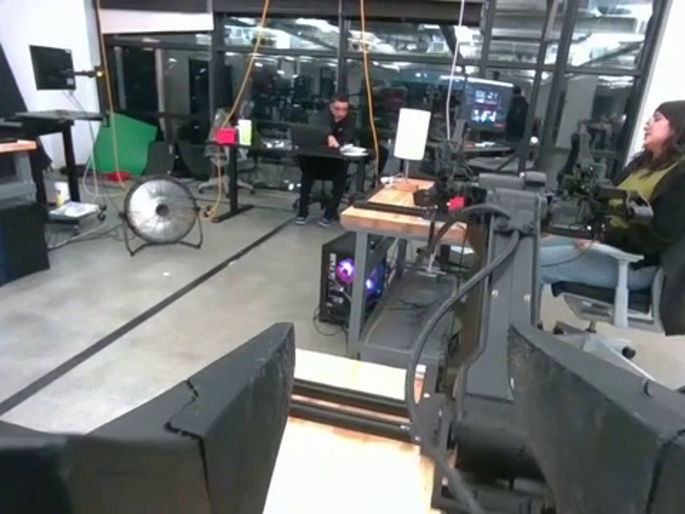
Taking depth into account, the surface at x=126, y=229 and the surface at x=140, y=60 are 79.0 inches apart.
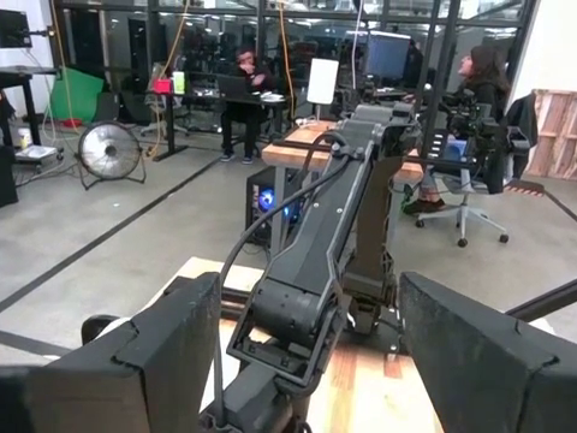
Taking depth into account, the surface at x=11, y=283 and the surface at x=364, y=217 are 94.0 inches apart.
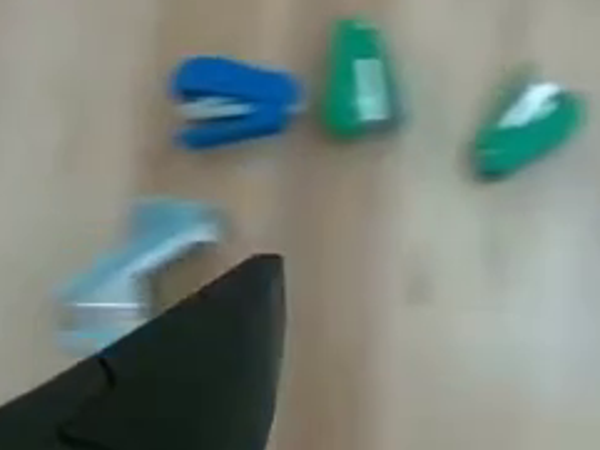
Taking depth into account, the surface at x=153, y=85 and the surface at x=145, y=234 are 2.3 inches apart.
